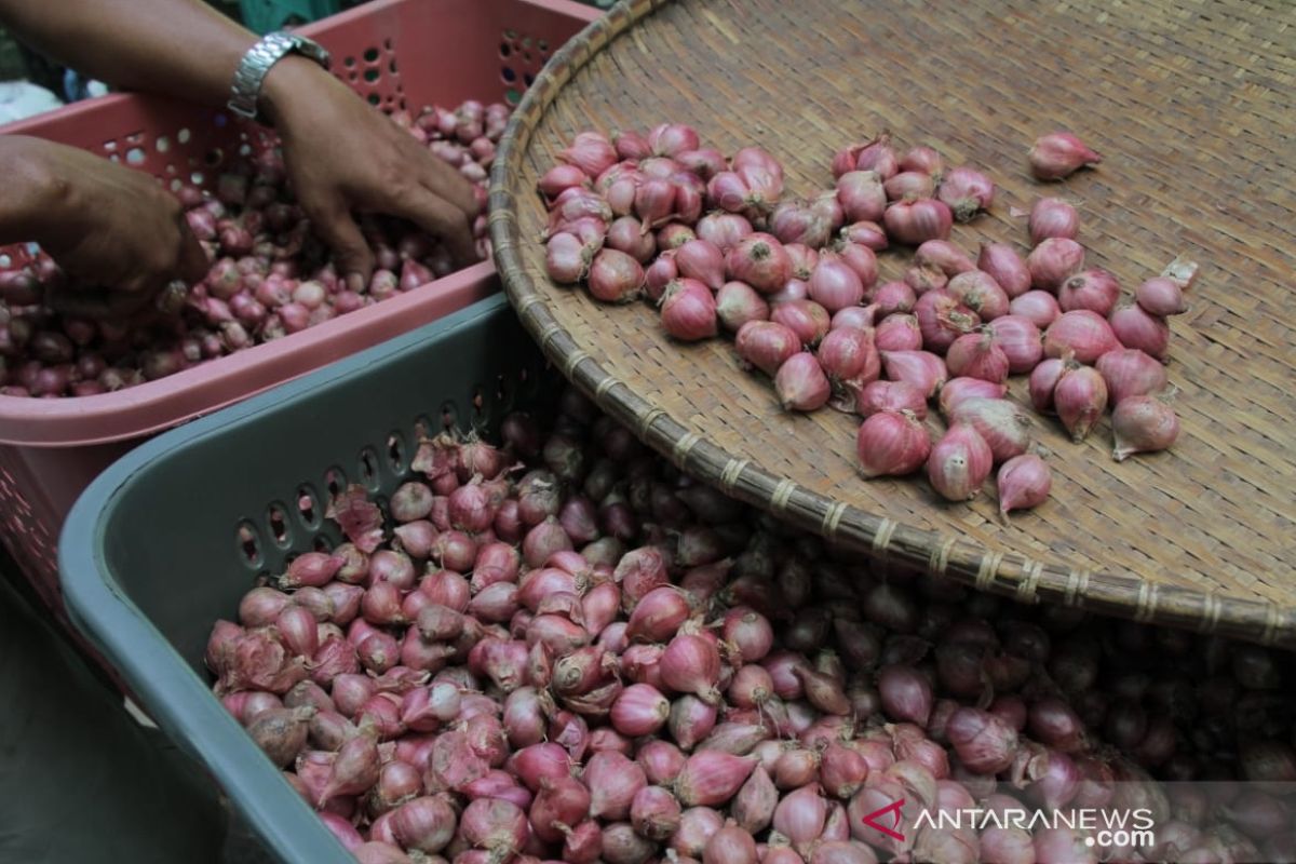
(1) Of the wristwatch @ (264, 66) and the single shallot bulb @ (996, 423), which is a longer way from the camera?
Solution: The wristwatch sits farther back.
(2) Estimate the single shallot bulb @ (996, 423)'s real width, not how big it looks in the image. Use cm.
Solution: Just about 2.2 cm.
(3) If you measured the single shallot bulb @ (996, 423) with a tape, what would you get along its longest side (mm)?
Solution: Roughly 39 mm.
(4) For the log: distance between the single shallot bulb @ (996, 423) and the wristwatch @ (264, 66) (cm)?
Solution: I get 46.9 cm.
